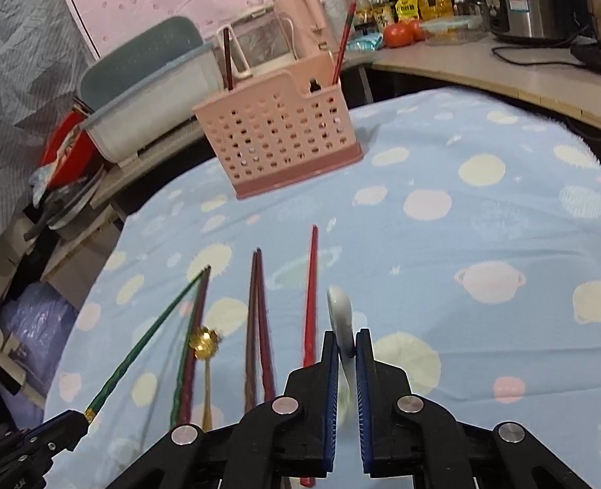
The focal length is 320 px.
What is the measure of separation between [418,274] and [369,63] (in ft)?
2.327

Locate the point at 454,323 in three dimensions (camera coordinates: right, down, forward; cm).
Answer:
(10.0, 5.2, 19.3)

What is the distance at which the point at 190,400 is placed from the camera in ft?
0.750

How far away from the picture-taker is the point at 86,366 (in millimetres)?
315

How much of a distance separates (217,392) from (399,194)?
253 millimetres

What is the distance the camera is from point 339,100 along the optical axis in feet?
1.206

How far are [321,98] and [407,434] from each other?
1.221 feet

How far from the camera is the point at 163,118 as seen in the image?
0.754 m

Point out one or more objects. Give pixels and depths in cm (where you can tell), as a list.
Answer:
- white ceramic spoon (340, 315)
- basket (282, 133): 39.1 cm

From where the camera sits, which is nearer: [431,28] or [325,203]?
[325,203]

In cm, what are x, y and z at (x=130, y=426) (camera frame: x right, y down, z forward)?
(-15.9, 15.6, 23.0)

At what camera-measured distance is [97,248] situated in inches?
31.57

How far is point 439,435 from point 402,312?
16.7 cm

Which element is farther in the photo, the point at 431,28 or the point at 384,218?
the point at 431,28

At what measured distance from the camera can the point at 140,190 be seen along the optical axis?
76.4 cm

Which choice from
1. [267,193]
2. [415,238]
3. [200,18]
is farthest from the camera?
[200,18]

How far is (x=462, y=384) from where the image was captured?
0.160 m

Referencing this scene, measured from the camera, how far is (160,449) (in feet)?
0.182
